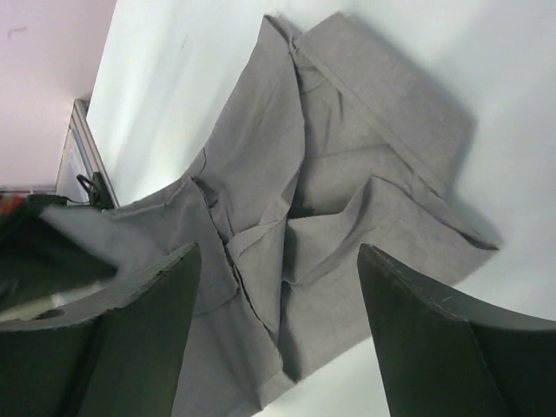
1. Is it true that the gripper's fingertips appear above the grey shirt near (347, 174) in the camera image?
no
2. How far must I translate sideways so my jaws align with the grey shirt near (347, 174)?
right: 56mm
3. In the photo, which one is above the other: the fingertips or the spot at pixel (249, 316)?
the fingertips
